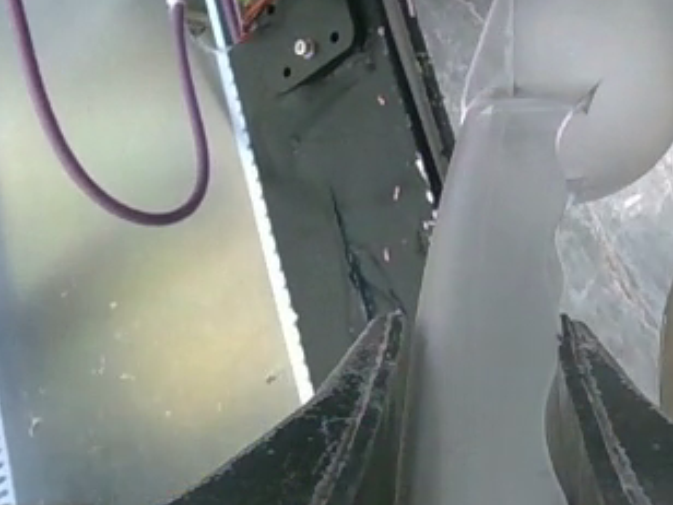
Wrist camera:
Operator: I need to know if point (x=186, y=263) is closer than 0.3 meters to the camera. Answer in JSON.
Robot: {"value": false}
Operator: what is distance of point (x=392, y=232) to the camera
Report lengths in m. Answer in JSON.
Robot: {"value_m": 0.487}
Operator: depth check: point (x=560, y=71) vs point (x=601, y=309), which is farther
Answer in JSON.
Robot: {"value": "point (x=601, y=309)"}
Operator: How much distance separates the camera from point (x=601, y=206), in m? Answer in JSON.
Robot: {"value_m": 0.401}
